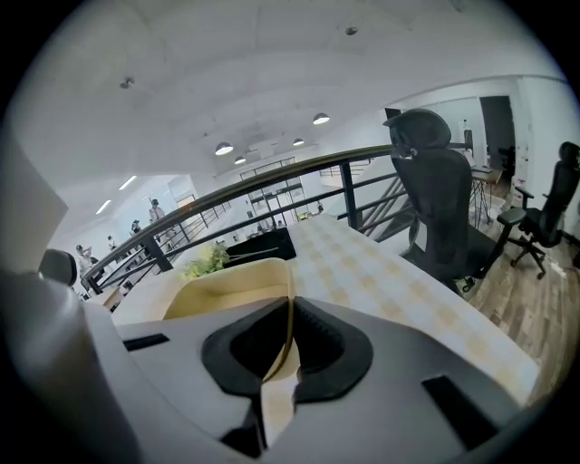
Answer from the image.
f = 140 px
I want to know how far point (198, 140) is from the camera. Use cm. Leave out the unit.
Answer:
383.8
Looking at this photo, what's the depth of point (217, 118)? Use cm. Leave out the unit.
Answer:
326.7
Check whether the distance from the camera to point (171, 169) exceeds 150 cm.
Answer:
yes
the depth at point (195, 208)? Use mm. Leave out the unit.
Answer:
700
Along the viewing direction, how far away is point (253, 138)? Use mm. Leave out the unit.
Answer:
5040
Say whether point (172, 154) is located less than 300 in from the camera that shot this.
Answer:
yes
